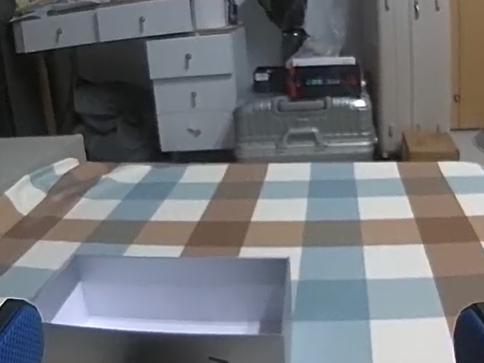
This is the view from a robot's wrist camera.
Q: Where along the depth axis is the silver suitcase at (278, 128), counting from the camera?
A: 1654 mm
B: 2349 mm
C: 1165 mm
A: A
